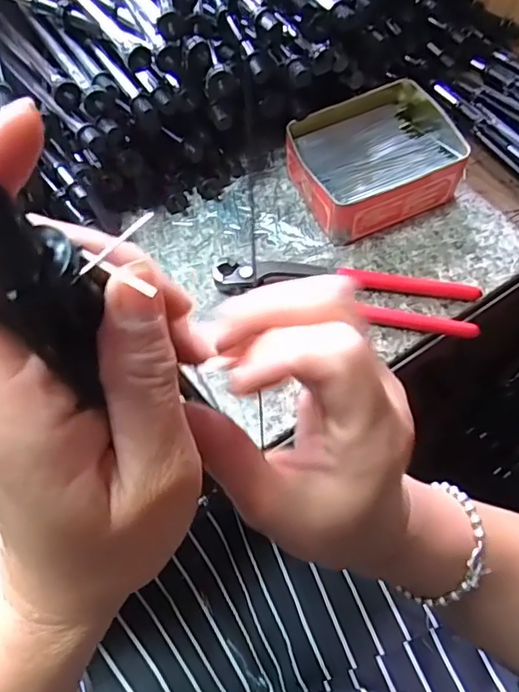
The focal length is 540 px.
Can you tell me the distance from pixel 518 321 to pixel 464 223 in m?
0.507

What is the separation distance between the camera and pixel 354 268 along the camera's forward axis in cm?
42.4

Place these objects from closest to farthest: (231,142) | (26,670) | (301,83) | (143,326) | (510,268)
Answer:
(143,326), (26,670), (301,83), (510,268), (231,142)

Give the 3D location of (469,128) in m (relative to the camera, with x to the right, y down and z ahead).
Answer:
(0.190, -0.196, 0.486)

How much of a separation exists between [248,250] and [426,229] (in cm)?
14.5

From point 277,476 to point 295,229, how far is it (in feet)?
0.961

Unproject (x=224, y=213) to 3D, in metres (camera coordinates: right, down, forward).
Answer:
(-0.029, -0.112, 0.455)

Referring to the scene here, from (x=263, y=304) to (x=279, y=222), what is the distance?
0.278m

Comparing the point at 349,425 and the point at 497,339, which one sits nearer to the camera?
the point at 349,425

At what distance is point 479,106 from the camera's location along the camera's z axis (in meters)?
0.500

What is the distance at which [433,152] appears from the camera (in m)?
0.442

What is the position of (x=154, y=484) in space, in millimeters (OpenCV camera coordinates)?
(-26, 35, 135)

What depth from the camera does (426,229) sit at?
1.430ft

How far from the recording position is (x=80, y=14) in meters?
0.419

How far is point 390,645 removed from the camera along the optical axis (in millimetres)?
426

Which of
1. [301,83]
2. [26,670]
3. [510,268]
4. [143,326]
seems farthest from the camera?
[510,268]

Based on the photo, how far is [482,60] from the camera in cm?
53.3

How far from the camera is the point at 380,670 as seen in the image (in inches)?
16.49

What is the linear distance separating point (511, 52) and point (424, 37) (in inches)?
4.20

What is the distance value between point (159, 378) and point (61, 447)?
28mm

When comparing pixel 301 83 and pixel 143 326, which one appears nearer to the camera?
pixel 143 326

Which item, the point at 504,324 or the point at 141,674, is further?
the point at 504,324

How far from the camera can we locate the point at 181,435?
0.461ft
